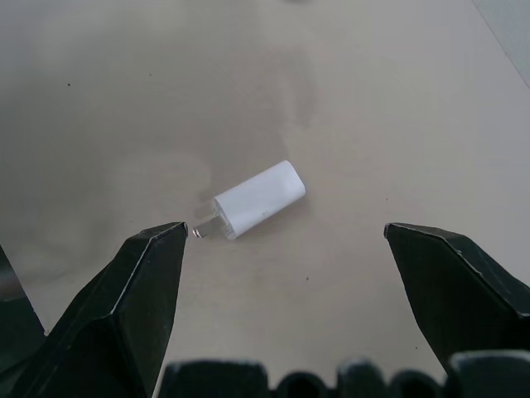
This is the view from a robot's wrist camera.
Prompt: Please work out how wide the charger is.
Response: Something like 2.2 cm.

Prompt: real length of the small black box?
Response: I don't see a small black box.

